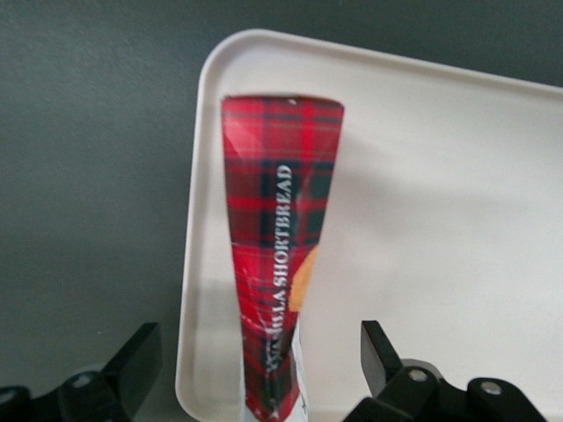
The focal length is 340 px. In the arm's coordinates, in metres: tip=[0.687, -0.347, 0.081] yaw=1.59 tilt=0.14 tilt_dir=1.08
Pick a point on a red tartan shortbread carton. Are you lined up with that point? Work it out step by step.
Red tartan shortbread carton: at (280, 140)
Spot straight below the gripper: (258, 324)
Offset right in the image ~ 0.007 m
Offset up in the image ~ 0.087 m
Image right, in the arm's axes = (cos(yaw), sin(yaw)) = (cos(1.59), sin(1.59)) = (-0.019, 1.000)
Image up, in the arm's axes = (-sin(yaw), cos(yaw)) = (-1.000, -0.019)
Move = offset right * image right + offset up * image up = 0.007 * (-0.019, 1.000) + 0.087 * (-1.000, -0.019) = (-0.087, 0.005) m
New position = tip + move = (0.687, -0.347) + (-0.087, 0.005) = (0.600, -0.342) m
Distance to move = sqrt((-0.087)**2 + 0.005**2) = 0.087 m
Lined up (within 0.02 m)? 0.087 >= 0.02, so no
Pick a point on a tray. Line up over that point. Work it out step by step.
Tray: at (442, 239)
Spot straight below the gripper: (258, 324)
Offset right in the image ~ 0.136 m
Offset up in the image ~ 0.014 m
Image right, in the arm's axes = (cos(yaw), sin(yaw)) = (cos(1.59), sin(1.59)) = (-0.019, 1.000)
Image up, in the arm's axes = (-sin(yaw), cos(yaw)) = (-1.000, -0.019)
Move = offset right * image right + offset up * image up = 0.136 * (-0.019, 1.000) + 0.014 * (-1.000, -0.019) = (-0.017, 0.136) m
New position = tip + move = (0.687, -0.347) + (-0.017, 0.136) = (0.670, -0.211) m
Distance to move = sqrt((-0.017)**2 + 0.136**2) = 0.137 m
Lined up already (within 0.02 m)? 0.137 >= 0.02, so no
